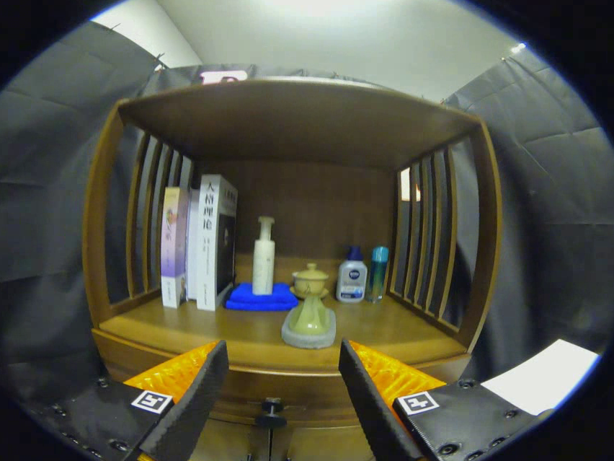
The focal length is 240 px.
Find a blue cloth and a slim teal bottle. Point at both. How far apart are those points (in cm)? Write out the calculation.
Blue cloth: at (244, 300), depth: about 41.3 cm
Slim teal bottle: at (379, 255), depth: about 48.5 cm
Difference in the image plane: about 29.0 cm
Depth difference = 48.5 - 41.3 = 7.2 cm
Total distance = sqrt(difference in the image plane^2 + depth difference^2) = sqrt(29.0^2 + 7.2^2) = 29.9 cm
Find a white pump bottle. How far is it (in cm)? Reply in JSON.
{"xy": [264, 249], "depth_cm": 47.8}
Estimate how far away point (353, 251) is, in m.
0.493
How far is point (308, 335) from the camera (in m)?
0.281
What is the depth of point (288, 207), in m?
0.580
